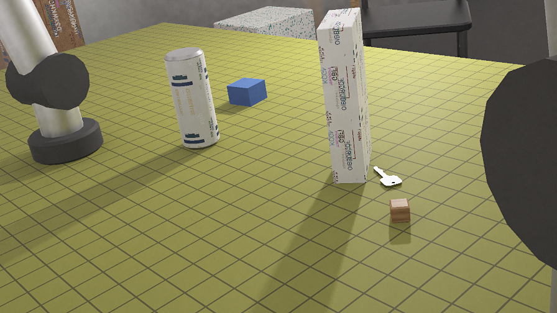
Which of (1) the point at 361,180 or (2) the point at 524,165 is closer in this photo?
(2) the point at 524,165

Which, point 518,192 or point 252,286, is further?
point 252,286

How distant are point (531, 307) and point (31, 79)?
675 millimetres

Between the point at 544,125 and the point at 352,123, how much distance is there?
411 millimetres

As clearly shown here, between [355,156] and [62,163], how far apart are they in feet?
1.43

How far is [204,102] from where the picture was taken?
0.83 metres

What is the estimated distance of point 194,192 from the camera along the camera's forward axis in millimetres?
732

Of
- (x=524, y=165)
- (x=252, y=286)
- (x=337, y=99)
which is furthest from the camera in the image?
(x=337, y=99)

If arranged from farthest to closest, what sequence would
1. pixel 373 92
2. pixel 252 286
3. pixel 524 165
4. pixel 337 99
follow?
pixel 373 92 > pixel 337 99 > pixel 252 286 > pixel 524 165

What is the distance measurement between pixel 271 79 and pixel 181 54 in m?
0.33

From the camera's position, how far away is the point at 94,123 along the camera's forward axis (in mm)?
907

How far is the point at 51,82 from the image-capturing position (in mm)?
830

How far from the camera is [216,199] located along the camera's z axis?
27.94 inches

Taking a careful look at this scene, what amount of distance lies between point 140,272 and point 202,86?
310 mm

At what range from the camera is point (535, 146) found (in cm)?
26.5

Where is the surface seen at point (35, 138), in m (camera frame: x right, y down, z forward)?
(-0.350, -0.026, 0.883)

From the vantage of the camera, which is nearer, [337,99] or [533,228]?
[533,228]

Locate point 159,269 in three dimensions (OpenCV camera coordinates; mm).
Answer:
(-115, 109, 591)

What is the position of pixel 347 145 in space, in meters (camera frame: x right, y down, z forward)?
(0.076, -0.012, 0.678)

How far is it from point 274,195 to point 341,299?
207mm

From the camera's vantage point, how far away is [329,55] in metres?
0.64

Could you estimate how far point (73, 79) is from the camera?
0.86 metres

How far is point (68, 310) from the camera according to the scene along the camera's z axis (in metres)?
0.55
